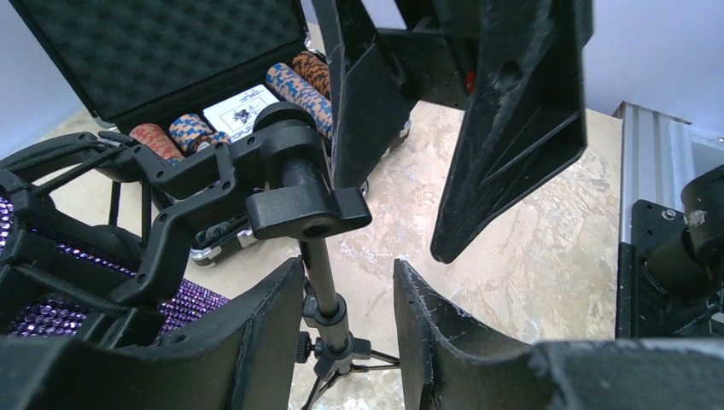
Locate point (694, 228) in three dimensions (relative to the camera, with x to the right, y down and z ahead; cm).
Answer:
(28.2, 1.8, 31.3)

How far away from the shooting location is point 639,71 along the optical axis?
52.6 centimetres

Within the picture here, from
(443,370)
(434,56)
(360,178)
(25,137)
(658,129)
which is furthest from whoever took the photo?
(658,129)

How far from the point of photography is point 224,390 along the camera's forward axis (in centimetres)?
6.3

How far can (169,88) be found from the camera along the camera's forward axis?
0.459 m

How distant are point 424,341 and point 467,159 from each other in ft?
0.266

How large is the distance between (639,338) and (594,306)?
0.046 meters

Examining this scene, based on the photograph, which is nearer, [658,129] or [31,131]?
[31,131]

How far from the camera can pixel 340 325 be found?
210mm

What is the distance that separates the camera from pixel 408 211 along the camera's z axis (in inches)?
17.10

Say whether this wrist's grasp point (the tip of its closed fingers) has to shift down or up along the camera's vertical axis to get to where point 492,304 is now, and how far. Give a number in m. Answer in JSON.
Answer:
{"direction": "down", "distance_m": 0.075}

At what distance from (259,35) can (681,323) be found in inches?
23.39

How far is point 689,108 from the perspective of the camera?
537 millimetres

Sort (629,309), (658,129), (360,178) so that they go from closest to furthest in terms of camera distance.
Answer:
1. (360,178)
2. (629,309)
3. (658,129)

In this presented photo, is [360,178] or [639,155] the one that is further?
[639,155]

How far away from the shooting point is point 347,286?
0.376 m

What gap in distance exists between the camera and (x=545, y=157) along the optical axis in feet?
0.517

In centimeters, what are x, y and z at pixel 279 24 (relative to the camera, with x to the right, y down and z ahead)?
(-12.5, -26.0, 51.6)

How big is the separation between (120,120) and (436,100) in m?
0.397

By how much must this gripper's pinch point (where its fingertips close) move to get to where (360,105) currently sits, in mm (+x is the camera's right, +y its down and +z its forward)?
(4, -80, 51)

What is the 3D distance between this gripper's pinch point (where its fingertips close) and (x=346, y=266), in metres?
0.244

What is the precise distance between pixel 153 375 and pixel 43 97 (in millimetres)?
603

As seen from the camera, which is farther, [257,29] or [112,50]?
[257,29]

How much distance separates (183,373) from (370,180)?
1.352 ft

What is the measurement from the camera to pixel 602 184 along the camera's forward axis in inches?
18.89

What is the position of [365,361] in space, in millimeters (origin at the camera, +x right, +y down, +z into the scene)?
(-2, 141, 336)

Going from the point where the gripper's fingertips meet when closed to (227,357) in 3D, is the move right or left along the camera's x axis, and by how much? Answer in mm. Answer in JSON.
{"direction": "left", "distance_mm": 17}
